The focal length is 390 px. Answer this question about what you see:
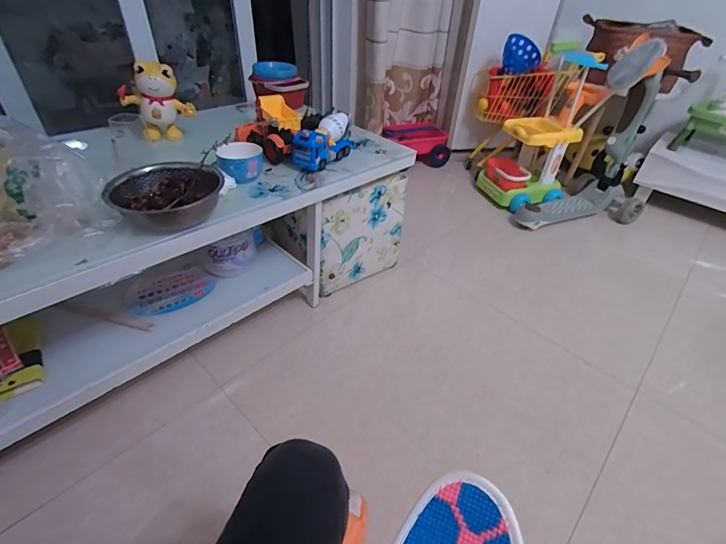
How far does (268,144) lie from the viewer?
1.00 metres

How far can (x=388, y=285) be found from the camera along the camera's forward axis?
134.4 cm

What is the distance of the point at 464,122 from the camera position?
212.4 centimetres

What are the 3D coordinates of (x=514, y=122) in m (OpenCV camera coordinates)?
(0.691, -0.685, 1.760)

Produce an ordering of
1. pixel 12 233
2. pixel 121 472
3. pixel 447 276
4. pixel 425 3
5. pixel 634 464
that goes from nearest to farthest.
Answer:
pixel 12 233
pixel 121 472
pixel 634 464
pixel 447 276
pixel 425 3

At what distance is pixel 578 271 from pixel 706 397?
2.125 feet

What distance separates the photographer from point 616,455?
93.8 cm

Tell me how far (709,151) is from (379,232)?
1661 mm

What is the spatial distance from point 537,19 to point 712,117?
89.9cm

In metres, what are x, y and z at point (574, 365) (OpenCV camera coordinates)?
(0.621, 0.274, 1.131)

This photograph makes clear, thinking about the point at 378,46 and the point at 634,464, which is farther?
the point at 378,46

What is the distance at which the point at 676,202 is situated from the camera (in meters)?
1.93

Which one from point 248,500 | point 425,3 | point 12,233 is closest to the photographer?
point 248,500

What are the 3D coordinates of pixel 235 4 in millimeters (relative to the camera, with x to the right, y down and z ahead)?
(-495, -1038, 1498)

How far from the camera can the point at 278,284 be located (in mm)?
1095

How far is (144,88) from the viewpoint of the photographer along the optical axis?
1012mm

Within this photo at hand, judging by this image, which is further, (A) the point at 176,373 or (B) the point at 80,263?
(A) the point at 176,373

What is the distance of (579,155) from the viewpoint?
2.04m

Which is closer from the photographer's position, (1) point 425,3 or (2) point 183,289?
(2) point 183,289

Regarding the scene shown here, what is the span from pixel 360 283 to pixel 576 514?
0.85 m

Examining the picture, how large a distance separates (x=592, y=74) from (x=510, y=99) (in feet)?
1.12

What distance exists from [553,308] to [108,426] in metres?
1.33

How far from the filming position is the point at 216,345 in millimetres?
1080
